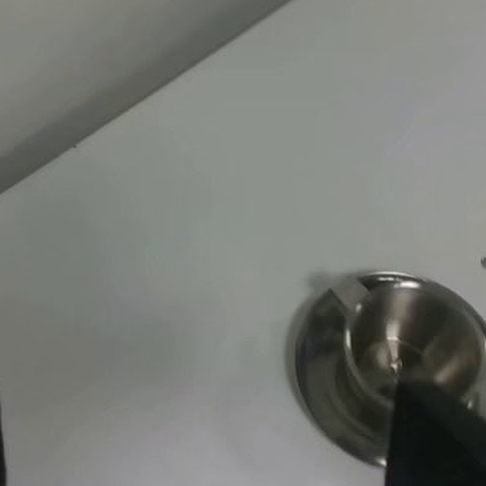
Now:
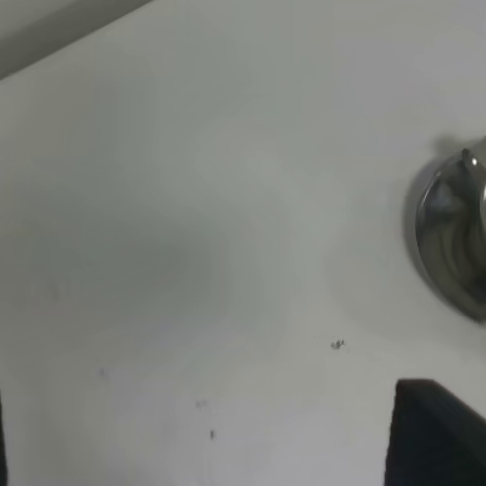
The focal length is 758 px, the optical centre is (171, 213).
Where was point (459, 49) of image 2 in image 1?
[322, 187]
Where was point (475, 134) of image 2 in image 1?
[345, 267]
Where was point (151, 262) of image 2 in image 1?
[44, 431]
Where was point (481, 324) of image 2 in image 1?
[368, 457]
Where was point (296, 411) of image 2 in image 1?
out of view
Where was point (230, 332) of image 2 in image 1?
out of view
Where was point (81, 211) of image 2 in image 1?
out of view
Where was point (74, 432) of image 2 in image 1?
out of view
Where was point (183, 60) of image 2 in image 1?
[67, 223]
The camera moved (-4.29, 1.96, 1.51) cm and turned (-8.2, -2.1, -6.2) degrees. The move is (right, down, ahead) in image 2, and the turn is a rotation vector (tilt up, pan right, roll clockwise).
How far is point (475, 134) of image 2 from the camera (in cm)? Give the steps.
Match in image 1: (345, 267)
Lens distortion: small
Without the rotation = (345, 267) rotated by (8.2, 2.1, 6.2) degrees = (373, 179)
Shift in x = 373 − 475 = -102 px
Pixels from centre = 373 − 171 = 202 px
Depth = (focal length × move right − pixels from centre × move ahead) / shift = (758 × (-4.29) − 202 × 1.51) / (-102) = (-3251.82 − 305.02) / (-102) = -3556.84 / (-102) = 34.9 cm
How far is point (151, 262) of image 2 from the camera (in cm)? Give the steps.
Match in image 1: (44, 431)
Lens distortion: small
Without the rotation = (44, 431) rotated by (8.2, 2.1, 6.2) degrees = (59, 304)
Shift in x = 59 − 151 = -92 px
Pixels from centre = 59 − 171 = -112 px
Depth = (focal length × move right − pixels from centre × move ahead) / shift = (758 × (-4.29) − (-112) × 1.51) / (-92) = (-3251.82 − (-169.12)) / (-92) = -3082.7 / (-92) = 33.5 cm
